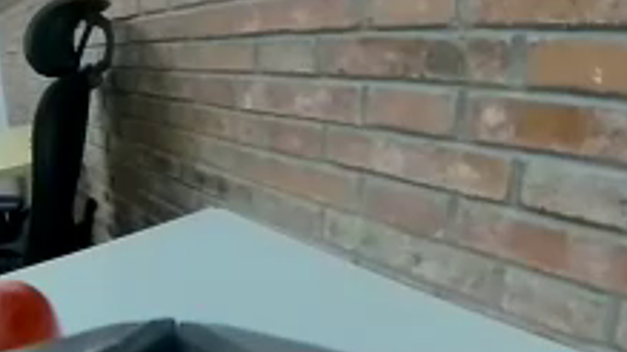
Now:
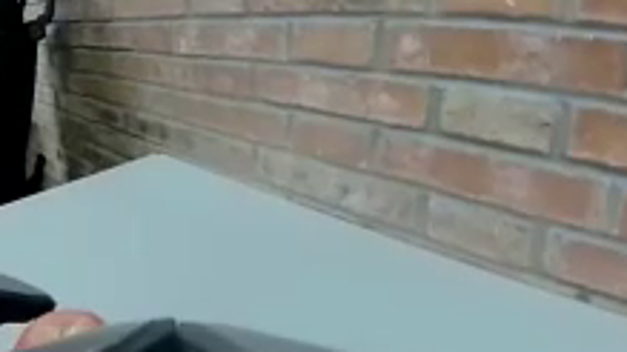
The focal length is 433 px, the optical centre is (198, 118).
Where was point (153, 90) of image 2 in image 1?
[213, 143]
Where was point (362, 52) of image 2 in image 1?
[441, 121]
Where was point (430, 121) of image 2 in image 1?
[511, 195]
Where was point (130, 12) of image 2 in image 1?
[191, 64]
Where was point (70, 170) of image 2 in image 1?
[117, 213]
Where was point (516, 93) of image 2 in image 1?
[599, 169]
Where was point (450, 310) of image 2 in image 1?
out of view
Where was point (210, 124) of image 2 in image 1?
[274, 182]
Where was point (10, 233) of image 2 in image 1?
[70, 288]
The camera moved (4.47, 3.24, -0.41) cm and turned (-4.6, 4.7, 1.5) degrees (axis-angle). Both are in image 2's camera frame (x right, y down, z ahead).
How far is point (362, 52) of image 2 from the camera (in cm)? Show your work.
In image 1: (441, 121)
Lens distortion: too large to triangulate
Depth ≈ 43.9 cm
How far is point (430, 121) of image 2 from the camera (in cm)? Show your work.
In image 1: (511, 195)
Lens distortion: too large to triangulate
Depth ≈ 39.8 cm
